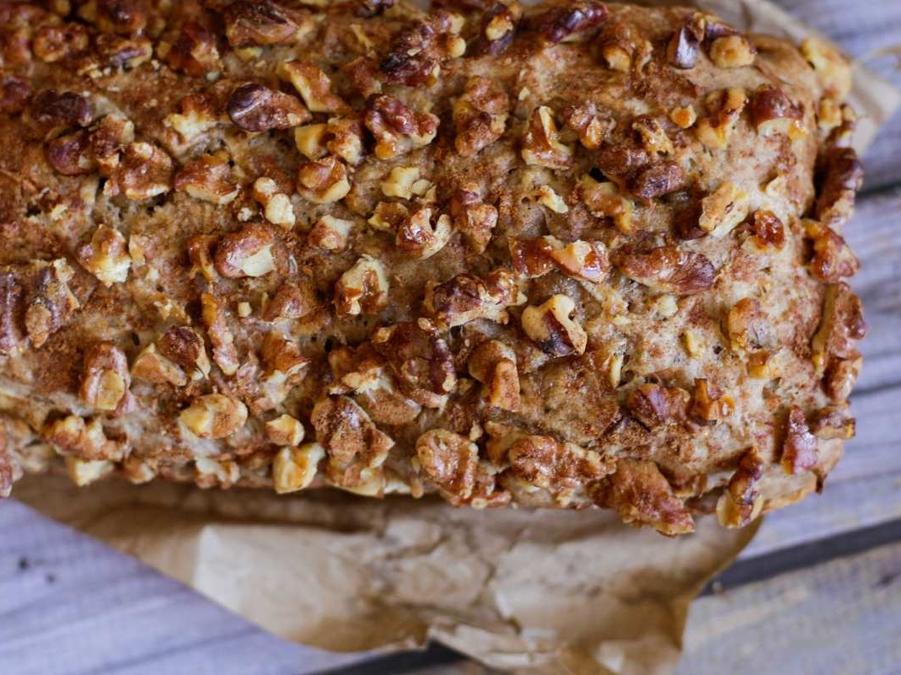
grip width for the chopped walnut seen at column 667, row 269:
0.011 m
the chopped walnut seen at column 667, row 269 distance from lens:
0.337 m
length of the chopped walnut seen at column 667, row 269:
0.024 m
